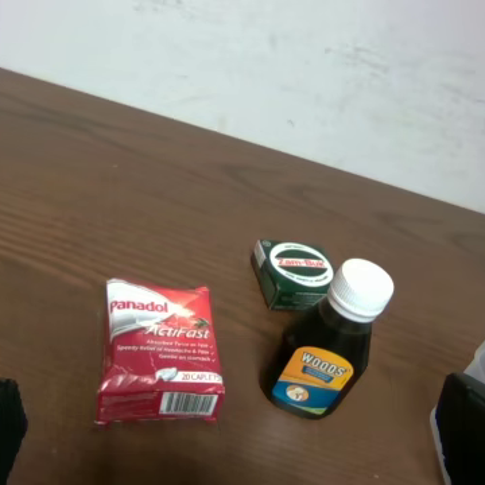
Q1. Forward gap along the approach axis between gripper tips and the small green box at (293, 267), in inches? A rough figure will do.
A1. 10

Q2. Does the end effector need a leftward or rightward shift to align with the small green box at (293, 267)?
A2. right

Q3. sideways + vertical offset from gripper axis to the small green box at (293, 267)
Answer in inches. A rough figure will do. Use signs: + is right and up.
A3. [2, -4]

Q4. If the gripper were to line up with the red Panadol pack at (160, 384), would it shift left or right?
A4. left

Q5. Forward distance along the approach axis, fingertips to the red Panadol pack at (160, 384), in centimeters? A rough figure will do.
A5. 11

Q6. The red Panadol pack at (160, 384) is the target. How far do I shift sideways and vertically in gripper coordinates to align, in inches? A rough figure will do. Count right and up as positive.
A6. [-1, -4]

